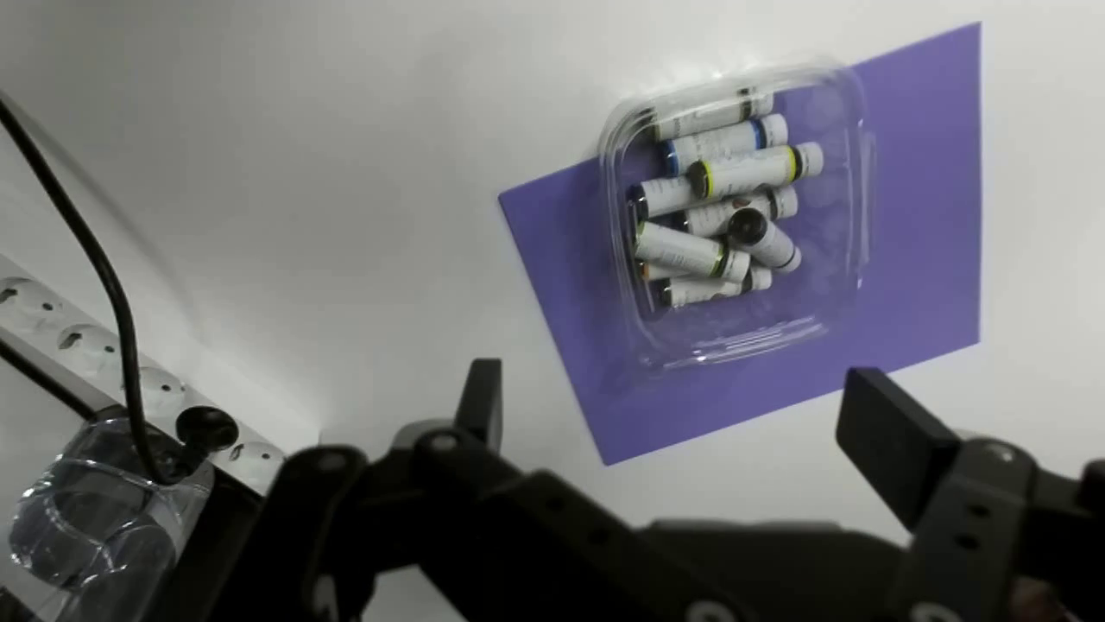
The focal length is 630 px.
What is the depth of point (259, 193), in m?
0.40
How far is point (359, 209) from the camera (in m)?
0.41
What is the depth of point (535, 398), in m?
0.50
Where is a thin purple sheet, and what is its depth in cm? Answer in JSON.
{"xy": [928, 199], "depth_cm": 46.0}
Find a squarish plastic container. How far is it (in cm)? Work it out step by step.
Location: (820, 250)
Edges: (610, 238), (871, 193)
Apparent span = √((871 - 610)² + (238 - 193)²) = 265 px
Physical span ≈ 18.9 cm
Depth = focal length × physical span / apparent span = 630 × 18.9 / 265 = 44.9 cm
